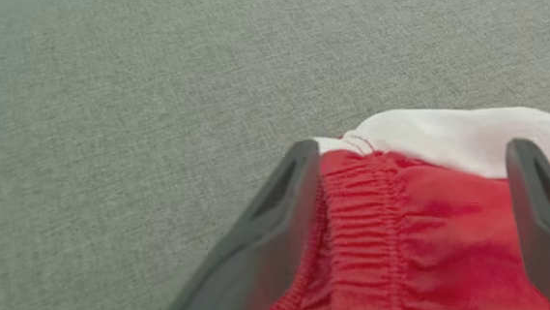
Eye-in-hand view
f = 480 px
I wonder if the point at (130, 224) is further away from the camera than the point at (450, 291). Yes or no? yes
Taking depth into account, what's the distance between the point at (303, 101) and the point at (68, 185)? About 8.1 centimetres apart.
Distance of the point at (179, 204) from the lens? It's 16.4 centimetres away.
